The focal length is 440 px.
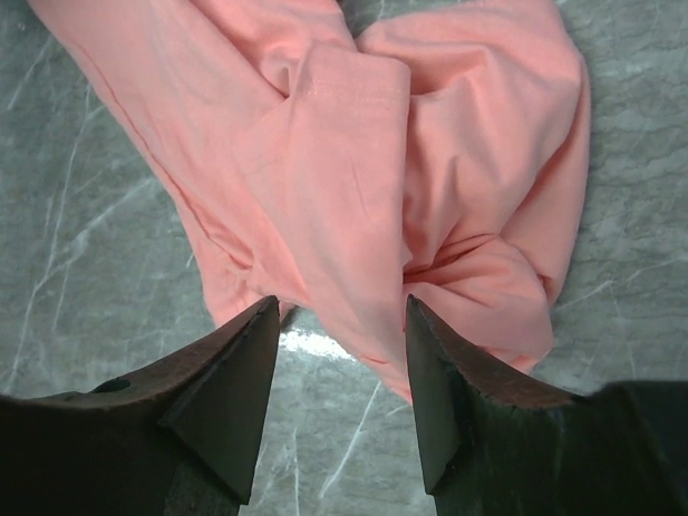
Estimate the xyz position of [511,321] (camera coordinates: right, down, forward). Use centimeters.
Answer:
(7.6, 2.9, 19.6)

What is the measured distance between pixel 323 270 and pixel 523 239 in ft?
0.341

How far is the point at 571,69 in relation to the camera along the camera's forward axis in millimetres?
207

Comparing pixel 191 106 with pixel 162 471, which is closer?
pixel 162 471

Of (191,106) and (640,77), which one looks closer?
(640,77)

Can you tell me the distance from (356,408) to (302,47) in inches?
8.47

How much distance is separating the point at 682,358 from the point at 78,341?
409mm

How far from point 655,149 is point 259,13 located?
22.5 centimetres

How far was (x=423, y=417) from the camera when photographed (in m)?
0.108

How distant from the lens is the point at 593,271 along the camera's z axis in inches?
9.14

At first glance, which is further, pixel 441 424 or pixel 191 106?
pixel 191 106

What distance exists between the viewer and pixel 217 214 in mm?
280

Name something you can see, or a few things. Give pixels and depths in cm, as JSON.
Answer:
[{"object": "pink cloth", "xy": [347, 156], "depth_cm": 20.8}]

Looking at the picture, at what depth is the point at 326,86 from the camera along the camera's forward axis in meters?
0.219

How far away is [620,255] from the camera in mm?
228

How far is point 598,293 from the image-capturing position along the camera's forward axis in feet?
0.761

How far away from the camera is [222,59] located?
0.242 meters

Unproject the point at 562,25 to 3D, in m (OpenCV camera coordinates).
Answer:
(0.112, -0.119, 0.218)
